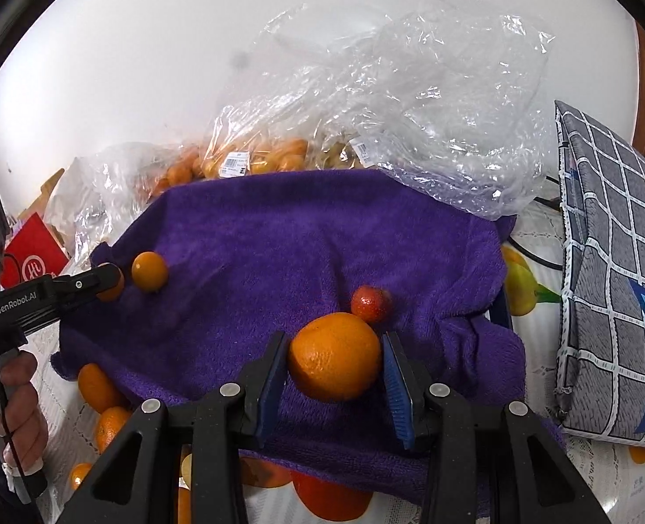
Depth-wise, of the larger dimpled orange at pixel (335, 360) and the spot at pixel (453, 263), the nearer is the larger dimpled orange at pixel (335, 360).
The small red fruit at pixel (371, 302) lies at roughly 13.8cm from the camera.
The range from the camera to the spot at pixel (217, 286) is 19.5cm.
Given the spot at pixel (491, 271) and the spot at pixel (392, 125), the farther one from the lens is the spot at pixel (392, 125).
